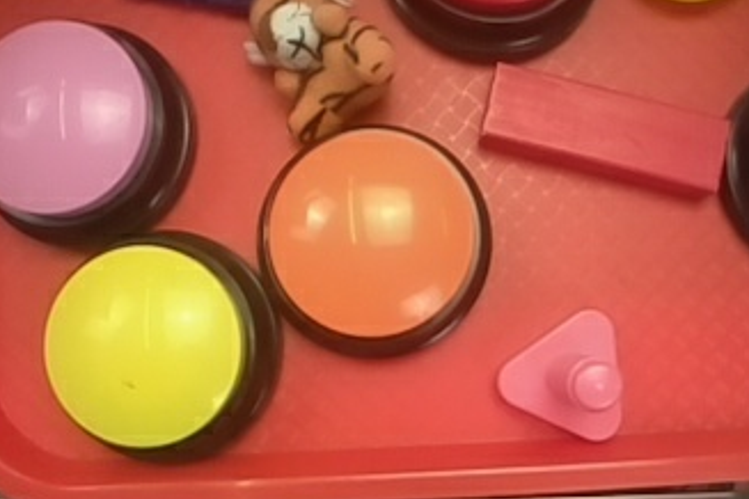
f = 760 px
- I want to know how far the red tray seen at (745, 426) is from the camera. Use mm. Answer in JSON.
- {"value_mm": 297}
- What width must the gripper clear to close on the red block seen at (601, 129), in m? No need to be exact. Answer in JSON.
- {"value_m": 0.03}
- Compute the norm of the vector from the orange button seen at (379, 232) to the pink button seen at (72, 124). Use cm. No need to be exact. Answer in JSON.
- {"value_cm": 12}
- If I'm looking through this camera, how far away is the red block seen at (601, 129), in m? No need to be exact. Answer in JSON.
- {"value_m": 0.29}
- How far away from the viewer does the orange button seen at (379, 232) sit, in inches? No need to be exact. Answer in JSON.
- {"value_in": 10}
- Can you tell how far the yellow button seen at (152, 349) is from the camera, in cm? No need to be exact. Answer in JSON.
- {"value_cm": 27}
